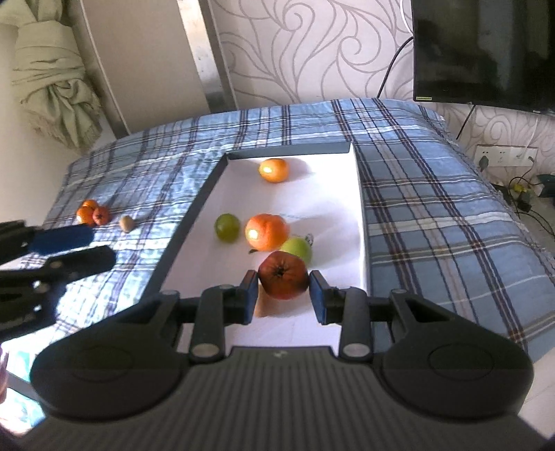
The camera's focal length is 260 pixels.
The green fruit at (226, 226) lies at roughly ten inches from the camera.
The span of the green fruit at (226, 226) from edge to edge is one inch.
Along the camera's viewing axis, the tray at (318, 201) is eleven inches out.
